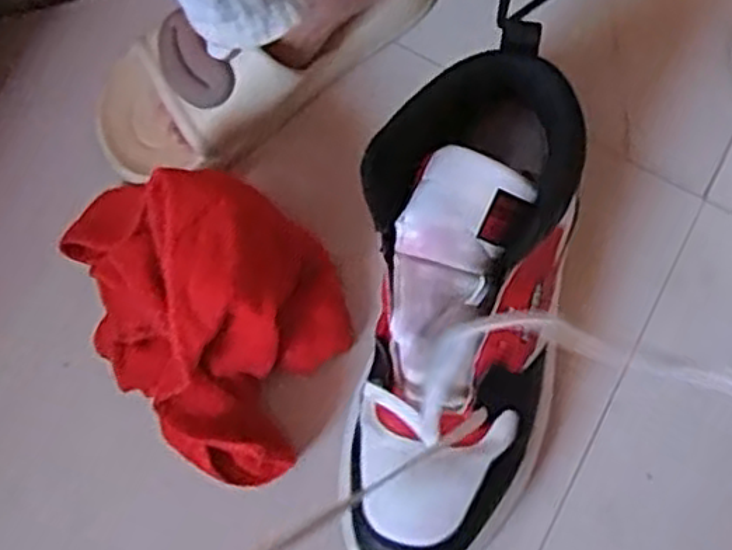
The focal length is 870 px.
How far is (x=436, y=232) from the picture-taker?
1.520 ft

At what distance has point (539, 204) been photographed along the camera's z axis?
0.460 metres

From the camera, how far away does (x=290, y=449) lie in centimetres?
55.1

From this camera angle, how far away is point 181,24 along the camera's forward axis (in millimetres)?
545

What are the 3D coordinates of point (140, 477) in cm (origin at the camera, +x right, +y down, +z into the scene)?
(-14.0, 12.5, 60.1)

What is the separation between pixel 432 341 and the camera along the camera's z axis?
0.466 metres

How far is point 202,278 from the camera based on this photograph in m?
0.494

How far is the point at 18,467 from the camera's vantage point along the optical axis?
1.891 ft

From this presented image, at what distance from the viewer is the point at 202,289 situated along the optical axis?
0.494m

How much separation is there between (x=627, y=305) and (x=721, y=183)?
0.350 feet

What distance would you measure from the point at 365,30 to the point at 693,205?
0.832 ft

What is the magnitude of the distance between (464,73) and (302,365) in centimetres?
20.7

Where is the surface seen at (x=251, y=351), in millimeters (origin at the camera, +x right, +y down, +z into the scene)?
(-63, 41, 525)

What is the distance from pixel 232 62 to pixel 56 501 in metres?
0.288

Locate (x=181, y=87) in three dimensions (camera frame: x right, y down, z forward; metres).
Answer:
(-0.112, -0.118, 0.546)

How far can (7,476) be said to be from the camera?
57.3 cm
